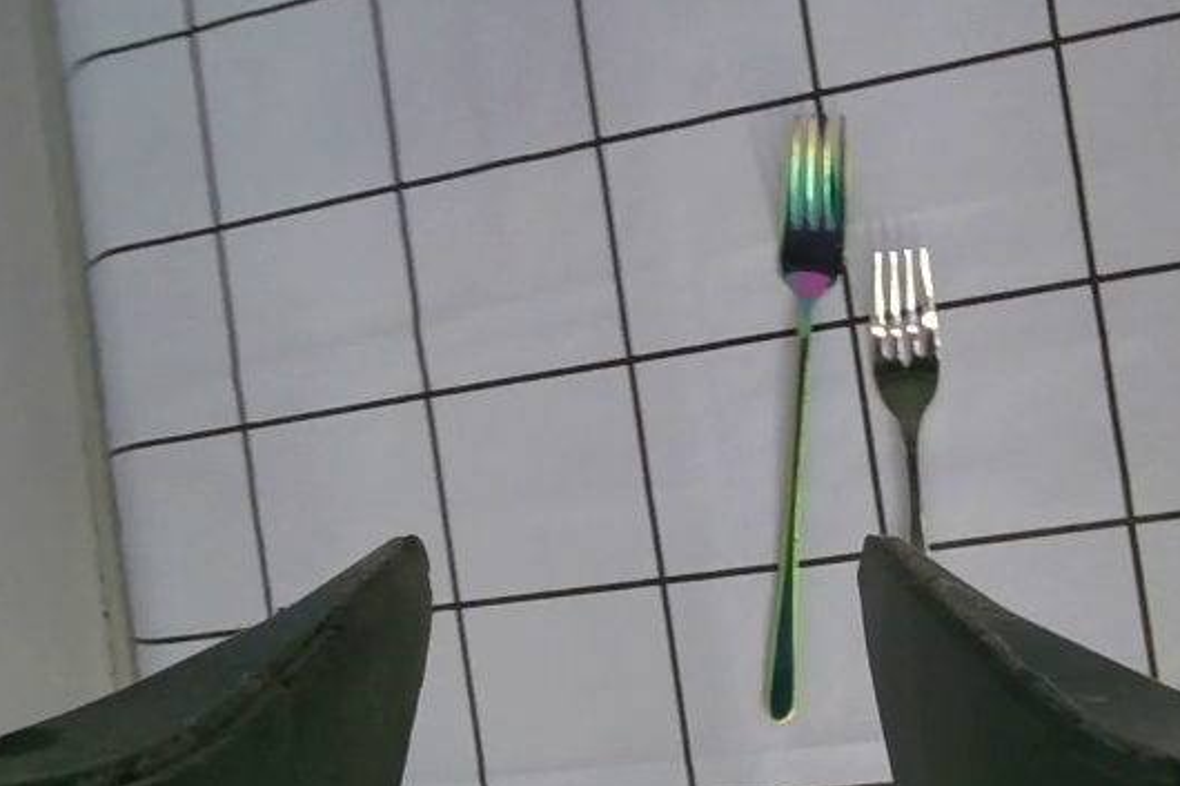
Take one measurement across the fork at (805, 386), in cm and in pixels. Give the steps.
True size ~ 21.8 cm
Edges: (790, 718), (818, 116)
Size in pixels = sqrt((818 - 790)**2 + (718 - 116)**2) = 603 px
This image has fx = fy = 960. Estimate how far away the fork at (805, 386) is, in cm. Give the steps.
Depth = focal length * true size / size in pixels = 960 * 21.8 / 603 = 34.7 cm
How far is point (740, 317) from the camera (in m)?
0.35
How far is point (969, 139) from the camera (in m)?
0.33
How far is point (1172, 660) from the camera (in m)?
0.32
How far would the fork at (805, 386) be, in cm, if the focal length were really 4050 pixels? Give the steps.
Depth = focal length * true size / size in pixels = 4050 * 21.8 / 603 = 146.4 cm
